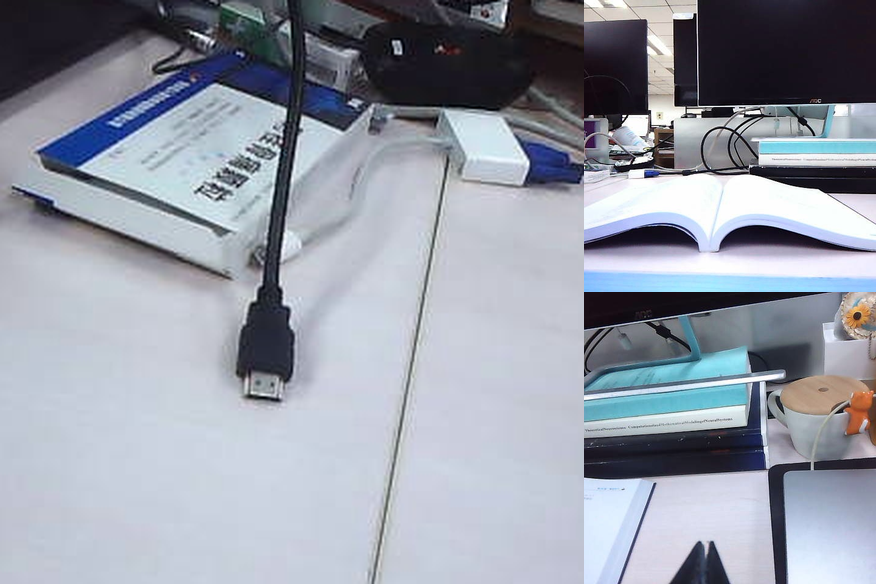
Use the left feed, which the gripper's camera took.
Let me check the distance from the point at [374, 88] to the blue-and-white booklet at [202, 162]. I need it in centimeters. Tell me briefly.
My estimate is 19.3 cm.
So which is further, the blue-and-white booklet at [202, 162] or the point at [263, 449]? Tell me briefly.
The blue-and-white booklet at [202, 162] is farther.
Which one is closer up, the point at [565, 300] or the point at [374, 88]? Tell me briefly.
The point at [565, 300] sits closer.
Is the point at [233, 31] nearer the camera than the point at [486, 350], or is it the reverse? Tell me briefly.
The point at [486, 350] is nearer.
